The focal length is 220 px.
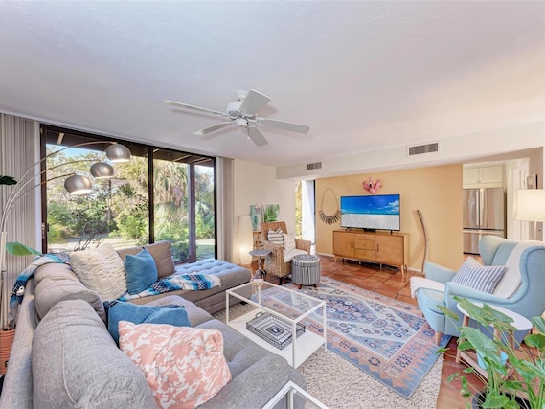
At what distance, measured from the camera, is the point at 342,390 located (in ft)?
5.22

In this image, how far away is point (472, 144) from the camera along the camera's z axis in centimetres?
286

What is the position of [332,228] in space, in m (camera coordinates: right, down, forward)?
(1.53, 0.60, 5.50)

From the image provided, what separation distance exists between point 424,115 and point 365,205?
2532 millimetres

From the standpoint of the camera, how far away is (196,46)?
4.72 ft

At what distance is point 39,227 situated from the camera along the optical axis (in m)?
2.80

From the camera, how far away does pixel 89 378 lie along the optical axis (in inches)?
25.0

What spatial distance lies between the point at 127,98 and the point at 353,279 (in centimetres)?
404

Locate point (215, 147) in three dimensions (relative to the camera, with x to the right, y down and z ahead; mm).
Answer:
(-950, -970, 3803)

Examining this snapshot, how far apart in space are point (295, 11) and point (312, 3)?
0.31ft

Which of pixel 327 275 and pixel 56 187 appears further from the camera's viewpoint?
pixel 327 275

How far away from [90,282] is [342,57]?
284cm

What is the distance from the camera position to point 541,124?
2.42 m

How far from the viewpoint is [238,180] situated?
479 centimetres

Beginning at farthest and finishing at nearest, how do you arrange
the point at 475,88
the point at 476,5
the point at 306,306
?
the point at 306,306
the point at 475,88
the point at 476,5

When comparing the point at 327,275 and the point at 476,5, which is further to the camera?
the point at 327,275

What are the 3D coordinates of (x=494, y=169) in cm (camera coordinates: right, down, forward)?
(513, -82, 488)

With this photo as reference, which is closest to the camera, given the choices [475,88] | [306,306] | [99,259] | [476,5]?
[476,5]

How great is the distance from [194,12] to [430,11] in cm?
124

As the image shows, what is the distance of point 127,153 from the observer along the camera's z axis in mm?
2076

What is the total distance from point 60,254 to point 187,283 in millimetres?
1541

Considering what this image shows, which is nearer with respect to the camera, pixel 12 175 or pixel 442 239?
pixel 12 175

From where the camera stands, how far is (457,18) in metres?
1.17
